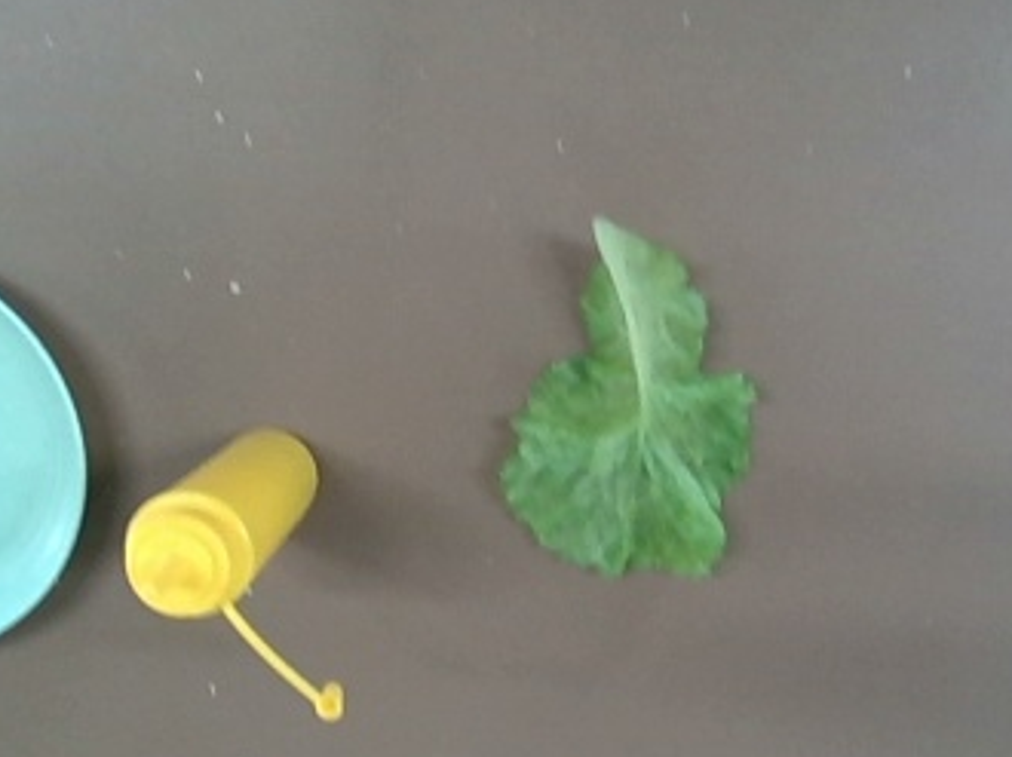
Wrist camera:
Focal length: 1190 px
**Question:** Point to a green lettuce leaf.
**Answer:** (630,433)

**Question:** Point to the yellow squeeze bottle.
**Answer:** (225,525)

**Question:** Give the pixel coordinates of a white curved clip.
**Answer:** no white curved clip visible

